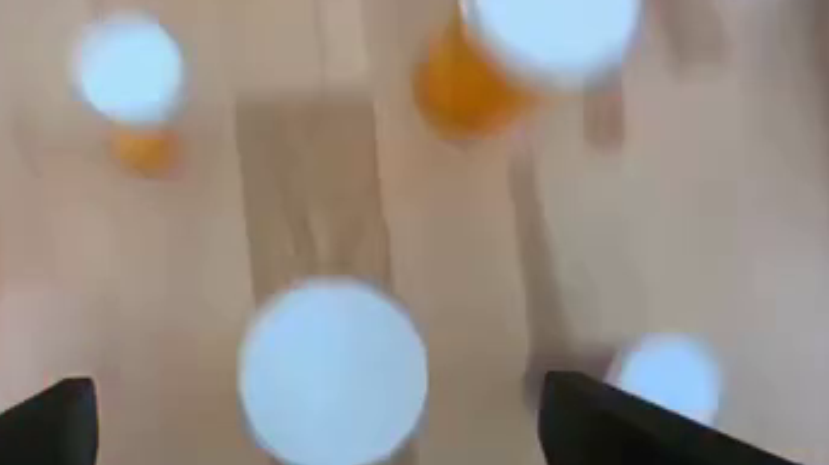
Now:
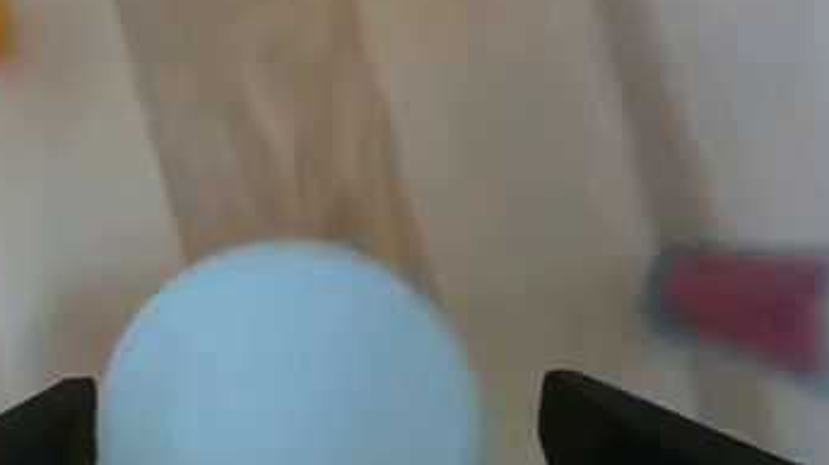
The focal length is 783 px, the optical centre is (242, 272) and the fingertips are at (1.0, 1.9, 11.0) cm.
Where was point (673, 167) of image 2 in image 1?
[550, 307]
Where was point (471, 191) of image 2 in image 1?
[431, 300]
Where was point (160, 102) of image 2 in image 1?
[255, 217]
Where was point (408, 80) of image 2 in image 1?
[404, 232]
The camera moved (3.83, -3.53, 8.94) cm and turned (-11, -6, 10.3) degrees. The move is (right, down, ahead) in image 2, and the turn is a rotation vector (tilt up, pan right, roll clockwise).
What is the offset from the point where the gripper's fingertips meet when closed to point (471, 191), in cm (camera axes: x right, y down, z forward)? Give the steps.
In image 1: (431, 300)
Lens distortion: small
With the camera's turn undone = (431, 300) rotated by (11, 6, -10.3) degrees = (512, 104)
Parallax in y = 104 - 191 = -87 px
Pixels from centre = 104 - 272 = -168 px
Depth = (focal length * move down - pixels from centre * move ahead) / parallax = (783 * (-3.53) - (-168) * 8.94) / (-87) = (-2763.99 - (-1501.92)) / (-87) = -1262.07 / (-87) = 14.5 cm
Right of the camera = (x - centre x) * depth / focal length = (471 - 242) * 14.5 / 783 = 4.2 cm
Down from the camera = (y - centre y) * depth / focal length = (191 - 272) * 14.5 / 783 = -1.5 cm
From the fingertips = (right, down, depth) - fingertips = (4.2, -1.5, 14.5) - (1.0, 1.9, 11.0) = (3.2, -3.4, 3.5) cm
Between the fingers? no
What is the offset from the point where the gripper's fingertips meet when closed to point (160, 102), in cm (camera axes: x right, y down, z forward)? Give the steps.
In image 1: (255, 217)
Lens distortion: small
With the camera's turn undone = (255, 217) rotated by (11, 6, -10.3) degrees = (315, 53)
Parallax in x = 315 - 160 = 155 px
Pixels from centre = 315 - 242 = 73 px
Depth = (focal length * move right - pixels from centre * move ahead) / parallax = (783 * 3.83 - 73 * 8.94) / 155 = (2998.89 - 652.62) / 155 = 2346.27 / 155 = 15.1 cm
Right of the camera = (x - centre x) * depth / focal length = (160 - 242) * 15.1 / 783 = -1.6 cm
Down from the camera = (y - centre y) * depth / focal length = (102 - 272) * 15.1 / 783 = -3.3 cm
From the fingertips = (right, down, depth) - fingertips = (-1.6, -3.3, 15.1) - (1.0, 1.9, 11.0) = (-2.6, -5.2, 4.1) cm
Between the fingers? no
